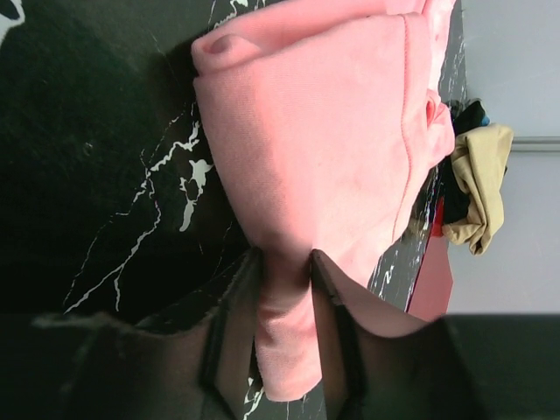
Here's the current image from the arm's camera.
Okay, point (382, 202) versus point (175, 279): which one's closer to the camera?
point (175, 279)
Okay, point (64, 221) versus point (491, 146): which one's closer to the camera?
point (64, 221)
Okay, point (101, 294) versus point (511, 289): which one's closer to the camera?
point (101, 294)
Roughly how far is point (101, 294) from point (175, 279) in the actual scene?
approximately 0.026 m
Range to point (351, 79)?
approximately 0.172 m
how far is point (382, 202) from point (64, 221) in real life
approximately 0.185 m
